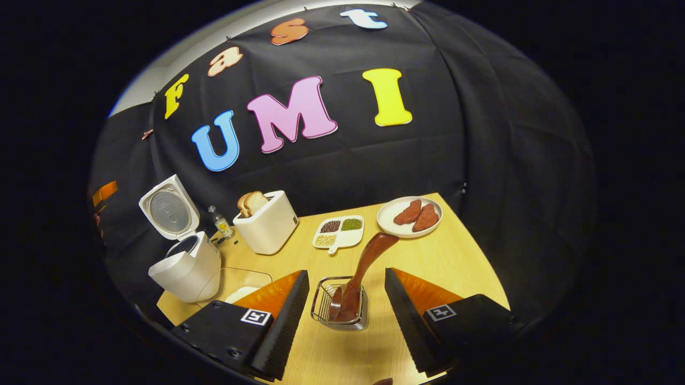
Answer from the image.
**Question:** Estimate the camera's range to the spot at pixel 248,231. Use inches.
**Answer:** 18.6

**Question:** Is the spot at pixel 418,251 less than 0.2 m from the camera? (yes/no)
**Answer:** no

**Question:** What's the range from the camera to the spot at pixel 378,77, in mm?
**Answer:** 525

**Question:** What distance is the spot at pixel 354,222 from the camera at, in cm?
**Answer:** 55.4

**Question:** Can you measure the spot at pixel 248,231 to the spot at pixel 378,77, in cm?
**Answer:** 81.5

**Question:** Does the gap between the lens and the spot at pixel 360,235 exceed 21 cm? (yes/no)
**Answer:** yes

